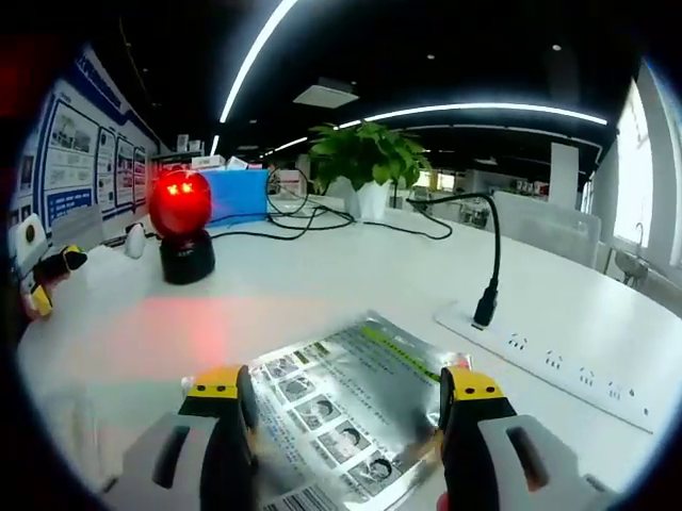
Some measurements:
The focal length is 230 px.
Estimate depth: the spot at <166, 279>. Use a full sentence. The distance between the camera and the spot at <166, 279> comes out to 22.3 cm.
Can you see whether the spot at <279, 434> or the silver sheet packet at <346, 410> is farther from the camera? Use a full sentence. Comparing how far the spot at <279, 434> and the silver sheet packet at <346, 410> are from the camera, the farther is the silver sheet packet at <346, 410>.
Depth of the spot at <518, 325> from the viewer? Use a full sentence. The spot at <518, 325> appears at a camera distance of 18.0 cm.
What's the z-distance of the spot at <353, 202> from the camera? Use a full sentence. The camera is separated from the spot at <353, 202> by 68.1 cm.
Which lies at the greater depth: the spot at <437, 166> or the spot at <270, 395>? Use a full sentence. Of the pair the spot at <437, 166> and the spot at <270, 395>, the one farther out is the spot at <437, 166>.
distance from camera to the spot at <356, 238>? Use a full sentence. The distance between the camera and the spot at <356, 238> comes out to 45.6 cm.
